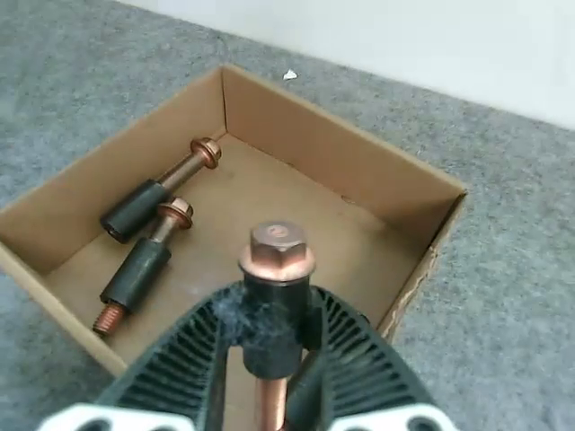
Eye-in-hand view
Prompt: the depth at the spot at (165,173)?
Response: 233mm

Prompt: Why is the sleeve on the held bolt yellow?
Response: It isn't yellow; it's black.

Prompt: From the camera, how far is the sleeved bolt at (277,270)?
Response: 100mm

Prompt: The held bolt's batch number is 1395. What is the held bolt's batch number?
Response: The held bolt's batch number is 1395.

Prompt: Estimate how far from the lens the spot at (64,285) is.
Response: 201mm

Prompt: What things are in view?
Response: A black gripper holds a copper-coloured bolt with a black sleeve above an open box with more such bolts, on a grey surface by a white wall.

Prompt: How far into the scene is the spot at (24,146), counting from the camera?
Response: 259mm

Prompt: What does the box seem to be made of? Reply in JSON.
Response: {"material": "cardboard"}

